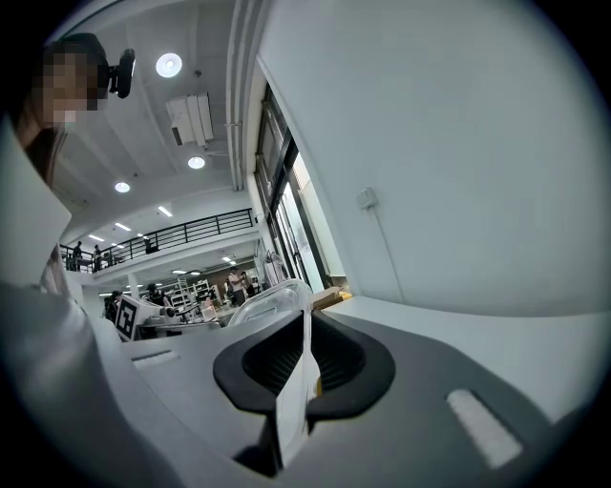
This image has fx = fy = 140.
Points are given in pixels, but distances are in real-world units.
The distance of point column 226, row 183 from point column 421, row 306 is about 6.349 metres.
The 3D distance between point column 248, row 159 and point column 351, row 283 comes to 4.969 metres.
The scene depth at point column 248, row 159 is 4.211 metres.
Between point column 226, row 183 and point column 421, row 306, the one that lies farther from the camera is point column 226, row 183.
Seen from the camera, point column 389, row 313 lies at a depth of 0.517 metres.
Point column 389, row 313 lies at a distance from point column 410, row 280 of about 0.167 metres.
